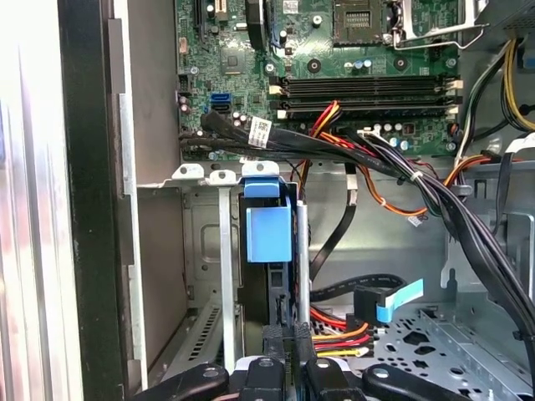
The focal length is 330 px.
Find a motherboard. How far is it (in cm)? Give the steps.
Location: (273, 60)
Opposite edges: (177, 77), (456, 77)
Apparent span = 456 - 177 = 279 px
Physical span ≈ 23.6 cm
Distance = focal length × physical span / apparent span = 330 × 23.6 / 279 = 27.9 cm
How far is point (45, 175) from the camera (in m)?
0.32
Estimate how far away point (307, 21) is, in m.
0.28
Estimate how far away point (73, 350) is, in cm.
33.3
